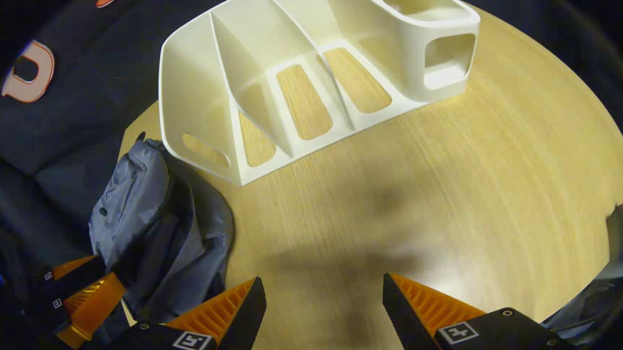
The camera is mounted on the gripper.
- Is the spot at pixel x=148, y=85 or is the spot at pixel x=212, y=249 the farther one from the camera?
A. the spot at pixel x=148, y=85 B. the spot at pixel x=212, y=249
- A. the spot at pixel x=148, y=85
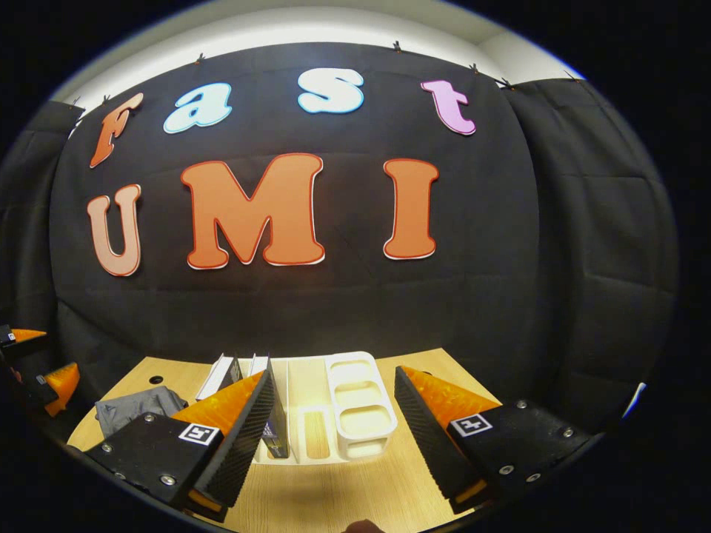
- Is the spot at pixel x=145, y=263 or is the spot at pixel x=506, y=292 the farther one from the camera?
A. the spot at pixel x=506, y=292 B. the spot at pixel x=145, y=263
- A. the spot at pixel x=506, y=292
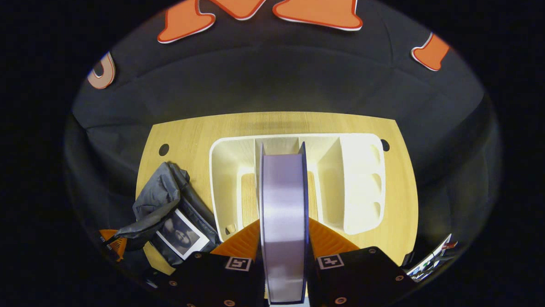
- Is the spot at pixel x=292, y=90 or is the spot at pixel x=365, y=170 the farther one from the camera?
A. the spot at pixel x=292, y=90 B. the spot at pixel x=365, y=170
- A. the spot at pixel x=292, y=90
